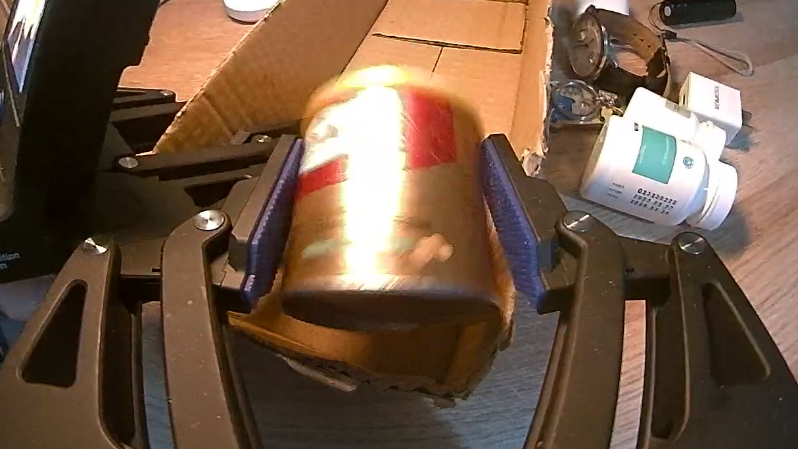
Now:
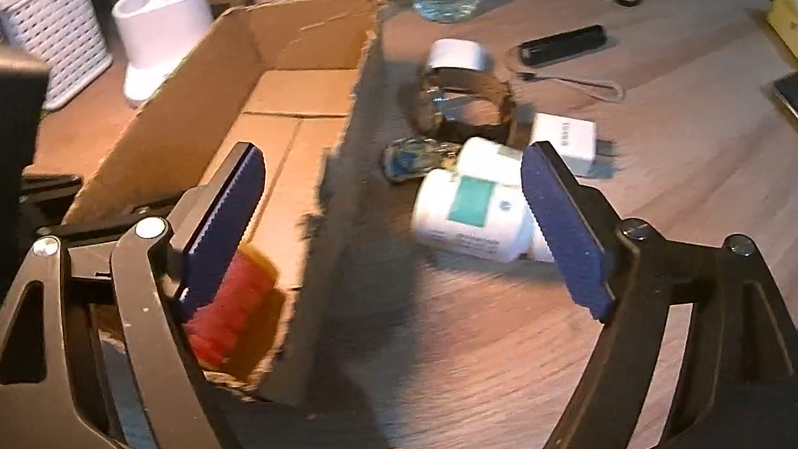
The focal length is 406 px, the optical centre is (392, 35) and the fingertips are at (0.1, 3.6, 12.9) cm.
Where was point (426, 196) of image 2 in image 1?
[609, 145]
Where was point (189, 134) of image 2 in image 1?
[315, 52]
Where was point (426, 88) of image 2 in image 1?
[590, 28]
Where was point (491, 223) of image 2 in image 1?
[675, 180]
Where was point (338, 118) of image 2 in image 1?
[486, 51]
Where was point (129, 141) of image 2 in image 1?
[246, 54]
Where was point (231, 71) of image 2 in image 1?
out of view
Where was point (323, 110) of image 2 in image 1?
[467, 40]
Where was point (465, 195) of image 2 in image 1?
[649, 148]
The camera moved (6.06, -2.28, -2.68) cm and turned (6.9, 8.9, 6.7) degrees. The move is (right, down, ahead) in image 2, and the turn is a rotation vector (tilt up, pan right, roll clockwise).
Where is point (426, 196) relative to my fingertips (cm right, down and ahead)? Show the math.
In image 1: (609, 145)
Lens distortion: too large to triangulate
Estimated depth ≈ 18.8 cm
Right of the camera ≈ 1.6 cm
Down from the camera ≈ 7.9 cm
Offset = (right, down, depth) − fingertips = (1.6, 7.9, 18.8) − (0.1, 3.6, 12.9) = (1.5, 4.3, 5.9) cm
Between the fingers? no
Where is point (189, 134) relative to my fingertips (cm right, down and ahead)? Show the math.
In image 1: (315, 52)
Lens distortion: too large to triangulate
Estimated depth ≈ 24.2 cm
Right of the camera ≈ -13.6 cm
Down from the camera ≈ 6.6 cm
Offset = (right, down, depth) − fingertips = (-13.6, 6.6, 24.2) − (0.1, 3.6, 12.9) = (-13.7, 3.0, 11.3) cm
Between the fingers? no
